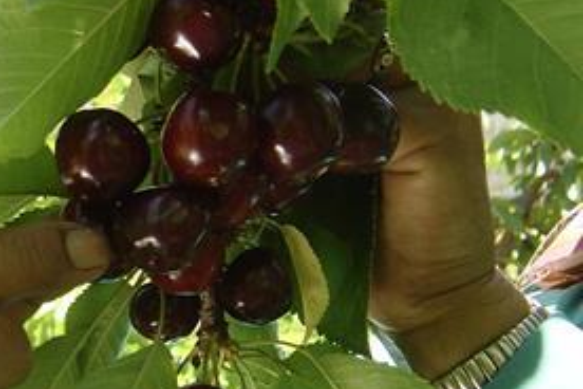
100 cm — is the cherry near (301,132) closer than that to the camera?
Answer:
yes
